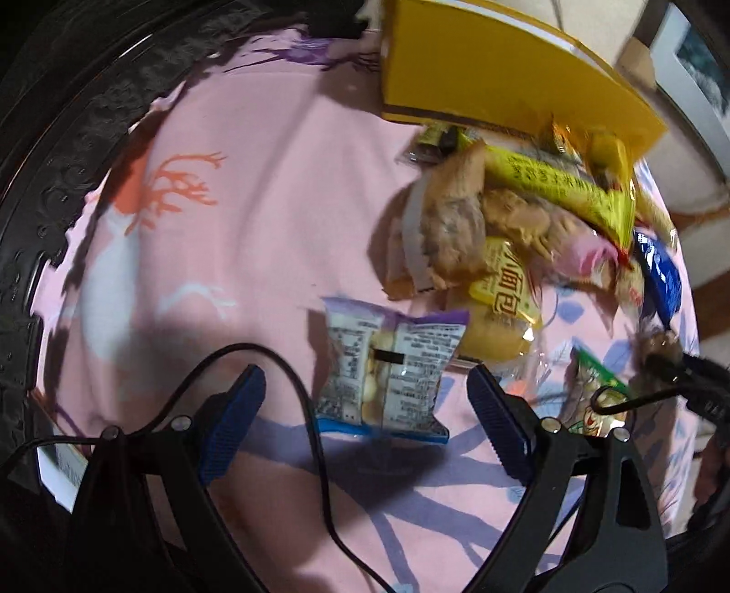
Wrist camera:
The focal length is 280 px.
> Depth to the spot at (244, 449), please.
A. 26.1 cm
B. 12.4 cm
B
> distance from camera to the spot at (473, 299)?
A. 2.7 cm
B. 5.9 cm
C. 12.9 cm
D. 27.9 cm
C
> which of the spot at (505, 443) and the spot at (289, 99) does the camera see from farther away
A. the spot at (289, 99)
B. the spot at (505, 443)
A
> From this vantage point, how far off is the spot at (310, 149)?
A. 19.9 cm
B. 35.3 cm
C. 11.2 cm
D. 62.6 cm
A
